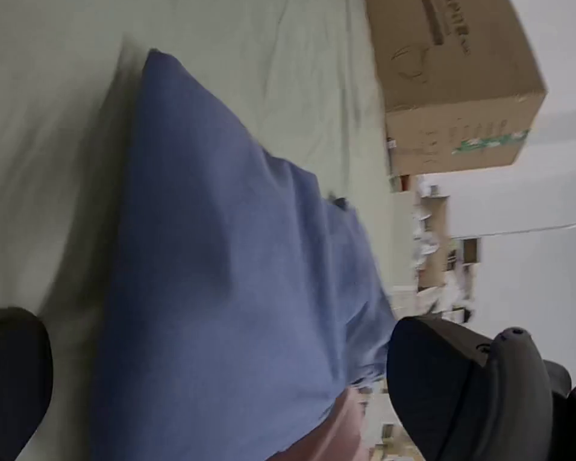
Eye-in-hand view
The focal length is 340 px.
**Question:** between the point at (457, 169) and the point at (362, 61) which is further from camera
**Answer:** point at (457, 169)

**Question:** Give me the depth of the point at (222, 54). Use cm. Roughly is fine. Number only.
**Answer:** 14

**Question:** How much distance separates the camera from the point at (420, 137)? Use cm. Roughly is fine. Number only.
**Answer:** 101

**Question:** Tell me how far into the scene the point at (79, 99) sits, measured from the camera. Use cm. Roughly is fine. Number only.
**Answer:** 8

**Question:** Estimate the distance between the camera and the point at (490, 220). Use cm. Roughly is fine. Number only.
**Answer:** 236

**Question:** distance from camera to the point at (5, 178)? Use cm. Roughly is fine. Number only.
**Answer:** 6

